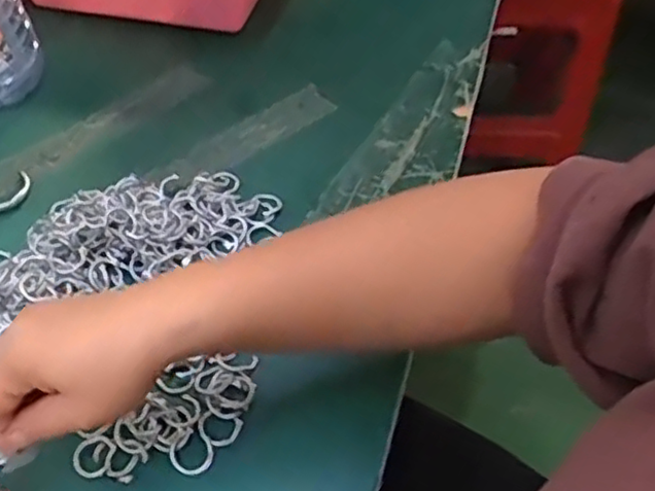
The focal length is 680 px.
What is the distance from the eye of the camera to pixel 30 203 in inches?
20.73

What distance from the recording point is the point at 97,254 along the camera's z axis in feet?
1.546

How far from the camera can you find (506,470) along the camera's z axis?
0.564 metres

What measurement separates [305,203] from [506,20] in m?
1.038

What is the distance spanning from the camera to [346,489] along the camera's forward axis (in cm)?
38.7

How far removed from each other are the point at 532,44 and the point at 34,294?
1290 millimetres

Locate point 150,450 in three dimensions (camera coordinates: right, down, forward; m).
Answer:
(-0.104, 0.121, 0.382)

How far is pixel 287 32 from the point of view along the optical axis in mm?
825

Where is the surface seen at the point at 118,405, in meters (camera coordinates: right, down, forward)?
(-0.099, 0.076, 0.307)

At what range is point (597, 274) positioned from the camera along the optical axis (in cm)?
31.0

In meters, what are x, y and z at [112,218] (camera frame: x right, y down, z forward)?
(-0.159, -0.020, 0.482)

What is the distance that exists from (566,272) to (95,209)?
0.318 meters

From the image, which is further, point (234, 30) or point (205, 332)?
point (234, 30)

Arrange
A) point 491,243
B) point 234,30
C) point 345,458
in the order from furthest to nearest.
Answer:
point 234,30 → point 345,458 → point 491,243

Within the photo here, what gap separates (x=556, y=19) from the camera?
1399mm

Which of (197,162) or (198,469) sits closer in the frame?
(198,469)

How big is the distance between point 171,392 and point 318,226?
14.9cm

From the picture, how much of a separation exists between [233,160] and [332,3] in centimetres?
28.5

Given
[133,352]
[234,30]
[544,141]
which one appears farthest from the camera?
[544,141]

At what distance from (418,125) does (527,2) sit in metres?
0.882

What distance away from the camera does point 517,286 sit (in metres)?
0.350

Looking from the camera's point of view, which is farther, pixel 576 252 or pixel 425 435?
pixel 425 435

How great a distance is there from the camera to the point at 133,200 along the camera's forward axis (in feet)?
1.609
